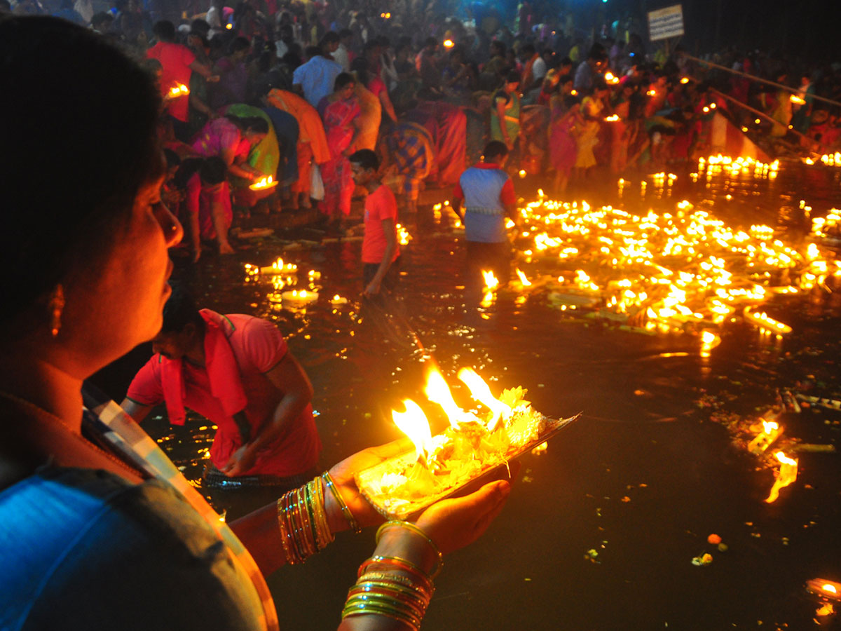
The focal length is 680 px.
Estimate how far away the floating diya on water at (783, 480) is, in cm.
428.1
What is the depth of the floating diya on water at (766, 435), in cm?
469.5
